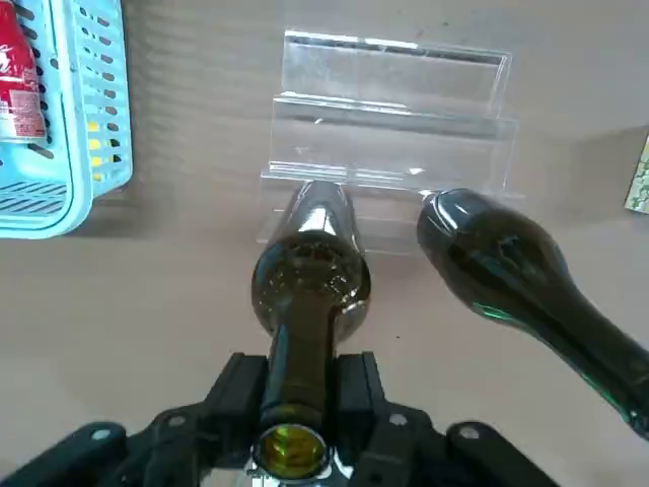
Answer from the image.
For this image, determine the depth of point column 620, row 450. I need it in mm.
701 mm
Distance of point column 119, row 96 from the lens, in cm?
49.8 cm
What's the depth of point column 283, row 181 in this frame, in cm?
56.2 cm
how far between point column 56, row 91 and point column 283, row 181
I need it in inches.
12.9 in
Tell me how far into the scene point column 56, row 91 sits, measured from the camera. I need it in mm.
525 mm
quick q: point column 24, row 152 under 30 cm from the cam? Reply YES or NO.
NO
